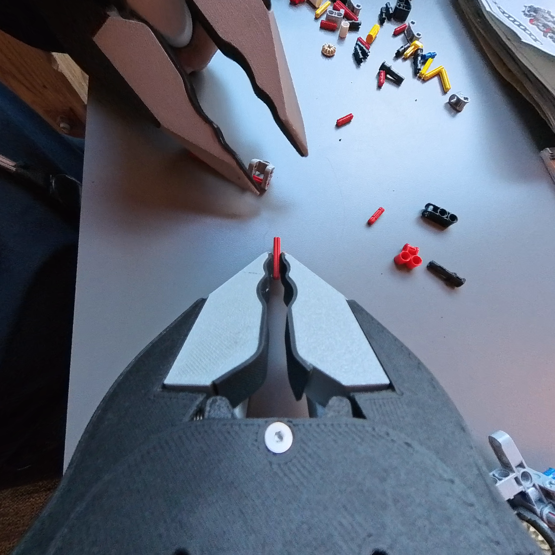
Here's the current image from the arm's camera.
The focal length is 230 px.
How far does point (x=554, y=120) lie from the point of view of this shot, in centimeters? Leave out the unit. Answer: 18.8
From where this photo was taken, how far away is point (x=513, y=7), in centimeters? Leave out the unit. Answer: 22.8
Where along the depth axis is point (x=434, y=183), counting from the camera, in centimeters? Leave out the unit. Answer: 18.4
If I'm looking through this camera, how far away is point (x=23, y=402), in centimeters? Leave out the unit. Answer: 16.3
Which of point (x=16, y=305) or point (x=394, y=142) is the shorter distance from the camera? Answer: point (x=16, y=305)
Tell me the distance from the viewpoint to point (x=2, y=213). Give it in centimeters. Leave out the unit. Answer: 14.4
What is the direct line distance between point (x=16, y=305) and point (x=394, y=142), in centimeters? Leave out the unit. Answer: 29.2
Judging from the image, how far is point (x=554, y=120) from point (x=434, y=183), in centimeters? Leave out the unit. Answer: 11.3
